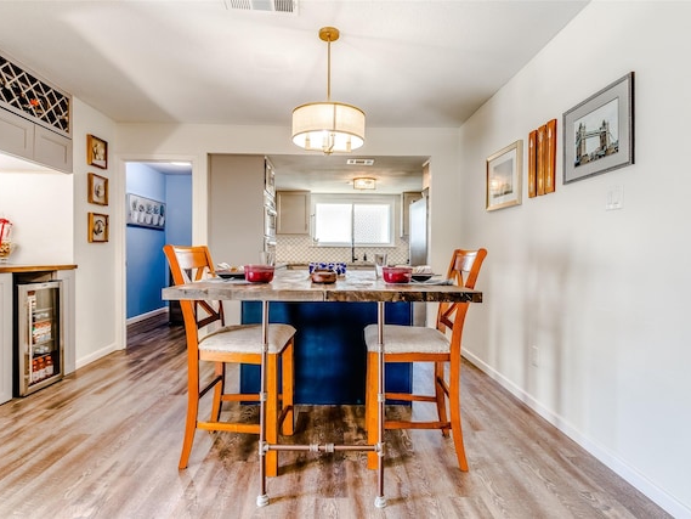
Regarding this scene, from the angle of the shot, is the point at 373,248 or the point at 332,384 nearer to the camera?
the point at 332,384

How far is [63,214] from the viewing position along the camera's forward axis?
332 cm

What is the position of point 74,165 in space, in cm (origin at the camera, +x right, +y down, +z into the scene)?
(-237, -82, 335)

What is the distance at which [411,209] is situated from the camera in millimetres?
5449

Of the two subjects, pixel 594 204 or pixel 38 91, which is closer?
pixel 594 204

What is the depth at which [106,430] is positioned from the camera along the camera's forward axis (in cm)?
215

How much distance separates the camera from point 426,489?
1.61 metres

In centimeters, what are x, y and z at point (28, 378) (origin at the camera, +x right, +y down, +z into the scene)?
(-225, 85, 273)

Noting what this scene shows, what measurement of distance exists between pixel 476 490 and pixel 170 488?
1308 mm

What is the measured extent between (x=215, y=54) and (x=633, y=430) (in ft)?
10.5

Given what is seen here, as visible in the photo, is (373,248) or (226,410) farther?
(373,248)

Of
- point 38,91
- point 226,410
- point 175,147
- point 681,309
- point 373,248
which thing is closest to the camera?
point 681,309

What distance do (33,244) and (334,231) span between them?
4.69 m

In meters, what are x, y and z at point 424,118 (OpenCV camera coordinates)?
(0.81, -1.43, 3.81)

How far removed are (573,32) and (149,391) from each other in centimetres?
360

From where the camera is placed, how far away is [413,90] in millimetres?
3135

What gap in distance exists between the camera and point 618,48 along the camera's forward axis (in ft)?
5.81

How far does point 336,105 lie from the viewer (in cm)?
218

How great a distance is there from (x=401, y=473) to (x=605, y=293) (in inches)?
51.9

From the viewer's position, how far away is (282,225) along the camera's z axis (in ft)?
21.8

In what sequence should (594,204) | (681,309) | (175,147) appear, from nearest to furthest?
1. (681,309)
2. (594,204)
3. (175,147)

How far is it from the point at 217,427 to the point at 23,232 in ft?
9.21

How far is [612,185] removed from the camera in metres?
1.79
